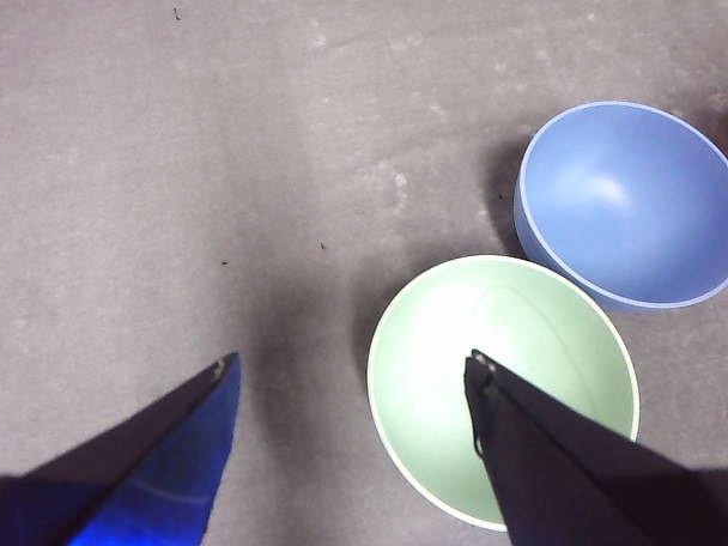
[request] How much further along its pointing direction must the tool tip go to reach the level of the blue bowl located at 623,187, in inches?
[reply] 11.7 inches or so.
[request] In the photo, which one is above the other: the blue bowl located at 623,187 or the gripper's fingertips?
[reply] In the photo, the blue bowl located at 623,187 is above the gripper's fingertips.
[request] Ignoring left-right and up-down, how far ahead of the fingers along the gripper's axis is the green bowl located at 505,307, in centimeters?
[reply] 21.2 centimeters forward.
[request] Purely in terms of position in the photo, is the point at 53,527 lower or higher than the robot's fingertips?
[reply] The point at 53,527 is lower in the photo.
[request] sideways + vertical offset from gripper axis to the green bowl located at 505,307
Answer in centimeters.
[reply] You'd move 10.1 centimeters to the right and 8.4 centimeters down.
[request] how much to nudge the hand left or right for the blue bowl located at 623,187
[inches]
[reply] 8.1 inches to the right, more or less.
